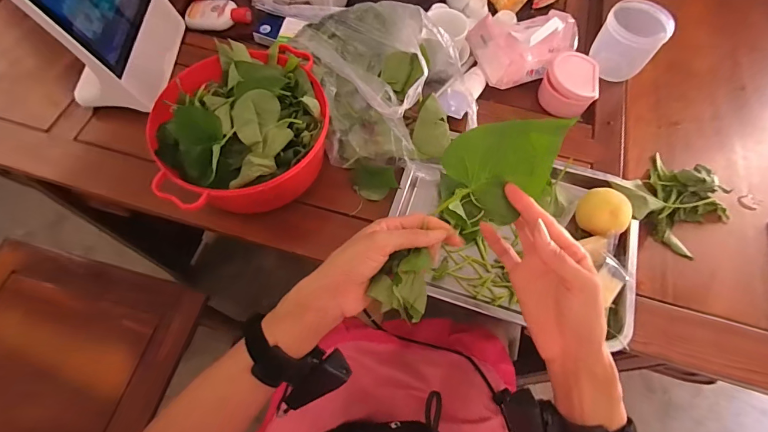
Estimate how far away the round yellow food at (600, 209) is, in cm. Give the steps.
Opposite edges: (575, 212), (632, 212)
Actual span ≈ 7.4 cm
Span in the image = 632 - 575 = 57 px
Focal length ≈ 390 px
Distance from the camera = focal length * actual span / span in the image = 390 * 7.4 / 57 = 50.6 cm
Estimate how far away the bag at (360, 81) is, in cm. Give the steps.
Opposite edges: (289, 43), (454, 44)
Actual span ≈ 22.9 cm
Span in the image = sqrt((454 - 289)^2 + (44 - 43)^2) = 165 px
Distance from the camera = focal length * actual span / span in the image = 390 * 22.9 / 165 = 54.1 cm
